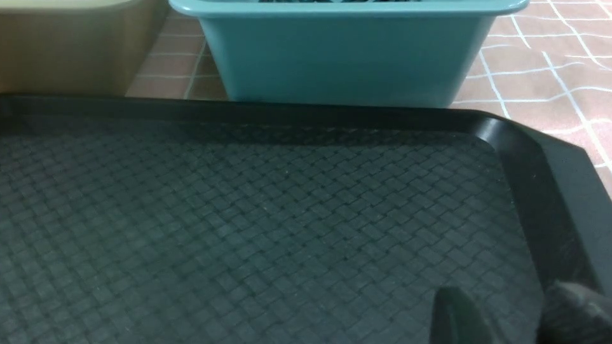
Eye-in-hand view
Query: Tell me how far into the scene the surface at <479, 109> sits, measured from the camera. Measure in centimeters. No need to be exact. Answer in a sentence.
Result: The depth is 45cm.
Query: the depth at the surface at <171, 321>? Measure in centimeters. No need to be exact. Tell me briefly.
Result: Around 29cm.
Query: Tell me how far into the scene the surface at <211, 81> sits, measured from the camera. Measure in centimeters. No need to be exact. Tell me briefly.
Result: 49cm from the camera.
Query: Is the surface at <96, 318> or is the surface at <306, 34> the farther one from the camera? Answer in a sentence.
Result: That's the surface at <306, 34>.
Query: The surface at <496, 32> closer than the surface at <210, 152>? True or false?
Result: False.
Query: Find the distance between the surface at <171, 321> and the surface at <210, 152>. Measure in centimeters. No need to be exact. Answer in a sentence.
Result: My estimate is 14cm.
